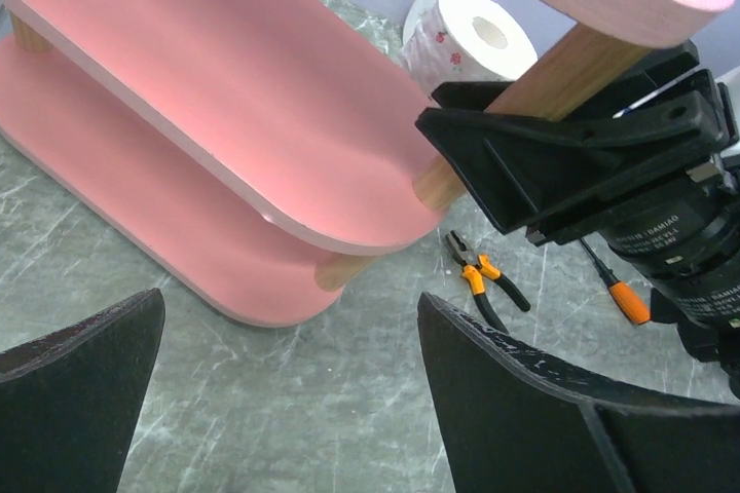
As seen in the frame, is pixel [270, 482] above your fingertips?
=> No
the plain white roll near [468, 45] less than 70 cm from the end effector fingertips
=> Yes
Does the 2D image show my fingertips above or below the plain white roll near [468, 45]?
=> Below
